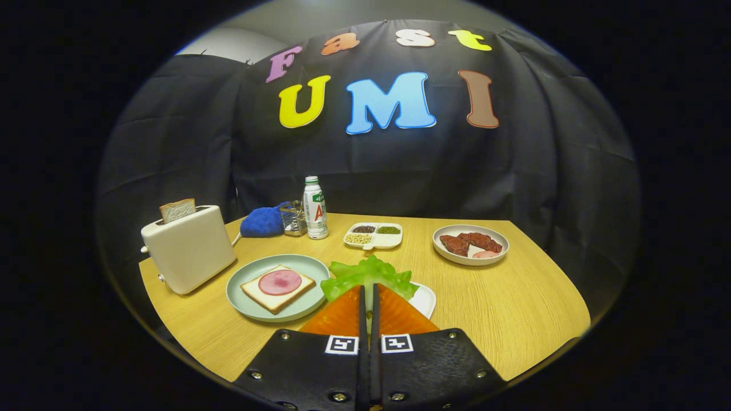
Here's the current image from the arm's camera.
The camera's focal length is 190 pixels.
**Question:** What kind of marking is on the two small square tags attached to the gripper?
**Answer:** Each tag has a blocky black-and-white pattern like a fiducial marker.

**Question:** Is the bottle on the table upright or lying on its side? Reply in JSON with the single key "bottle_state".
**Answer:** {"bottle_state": "upright"}

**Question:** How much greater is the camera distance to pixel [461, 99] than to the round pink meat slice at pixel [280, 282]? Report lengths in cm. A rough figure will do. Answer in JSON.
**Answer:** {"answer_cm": 23}

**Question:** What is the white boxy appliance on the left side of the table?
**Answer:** A toaster

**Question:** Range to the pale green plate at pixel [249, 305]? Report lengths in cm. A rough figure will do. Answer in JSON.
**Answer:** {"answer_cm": 23}

